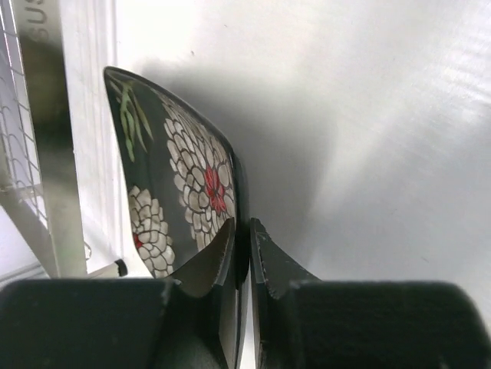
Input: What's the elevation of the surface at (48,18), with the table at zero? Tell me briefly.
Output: Measured up from the table, the surface at (48,18) is at 2.2 in.
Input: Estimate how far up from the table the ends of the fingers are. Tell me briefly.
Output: The tool tip's height over the table is 2.0 in.
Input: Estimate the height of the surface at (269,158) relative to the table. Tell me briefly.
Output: Measured up from the table, the surface at (269,158) is at 0.0 in.
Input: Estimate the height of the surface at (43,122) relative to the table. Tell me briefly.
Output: Measured up from the table, the surface at (43,122) is at 2.8 in.
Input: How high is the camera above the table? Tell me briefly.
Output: The lens's height over the table is 6.0 in.
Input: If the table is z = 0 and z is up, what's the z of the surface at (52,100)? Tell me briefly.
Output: Relative to the table, the height of the surface at (52,100) is 2.4 in.
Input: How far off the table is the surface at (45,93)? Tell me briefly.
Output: Measured up from the table, the surface at (45,93) is at 2.6 in.
